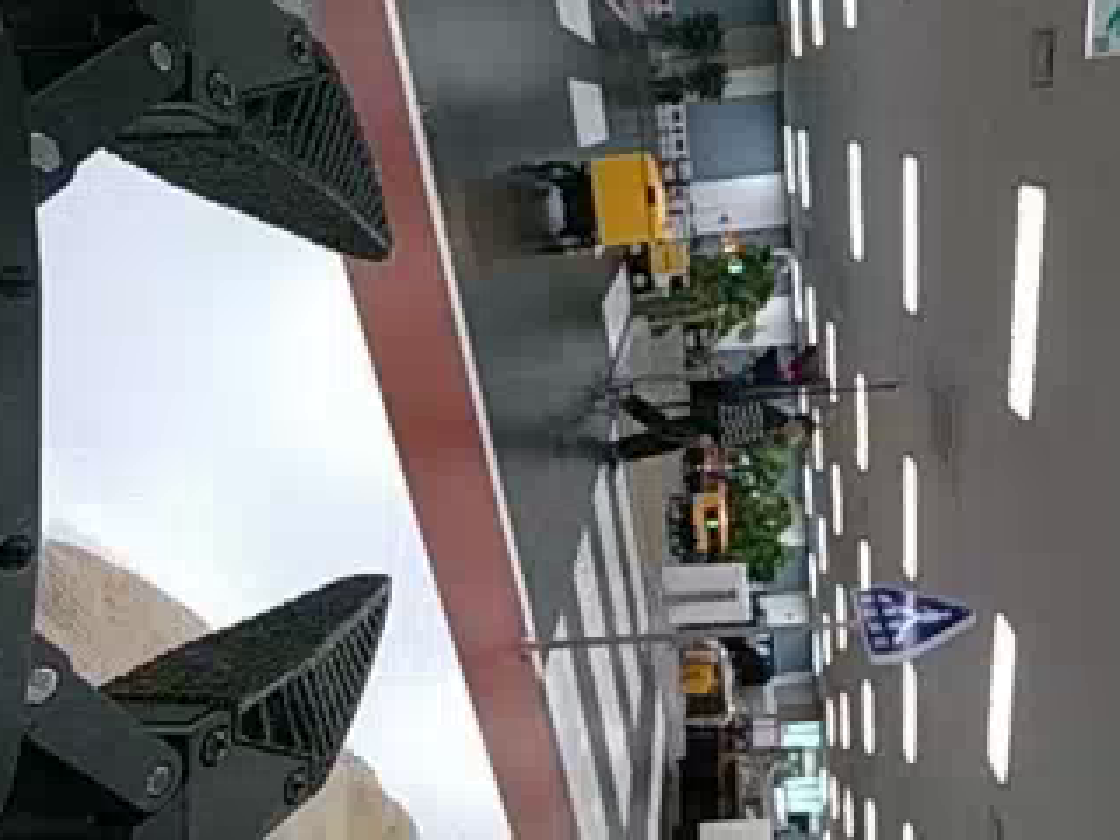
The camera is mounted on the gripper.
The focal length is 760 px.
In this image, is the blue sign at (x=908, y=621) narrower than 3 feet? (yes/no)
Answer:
yes
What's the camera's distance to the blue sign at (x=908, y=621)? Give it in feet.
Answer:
~10.8 feet
